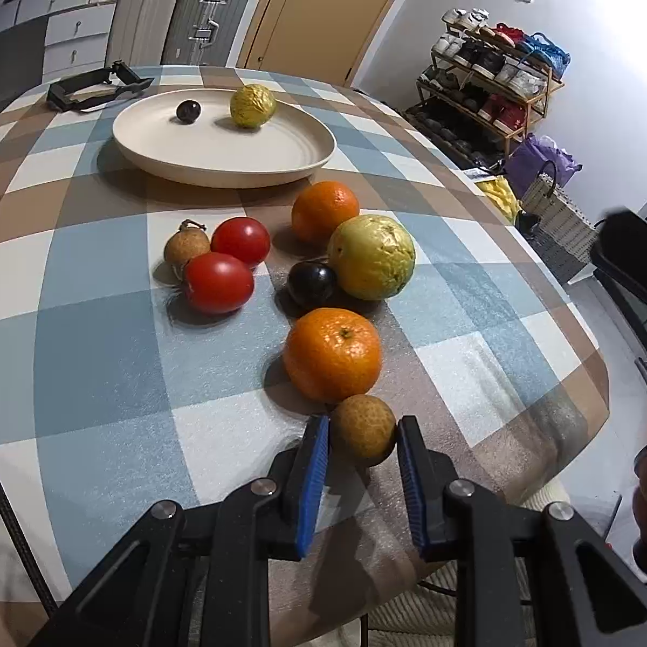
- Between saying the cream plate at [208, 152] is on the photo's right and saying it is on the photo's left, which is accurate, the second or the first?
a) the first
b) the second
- b
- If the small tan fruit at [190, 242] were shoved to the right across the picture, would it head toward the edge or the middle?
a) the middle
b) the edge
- a
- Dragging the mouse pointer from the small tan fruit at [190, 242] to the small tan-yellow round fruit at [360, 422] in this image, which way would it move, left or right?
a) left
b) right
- b
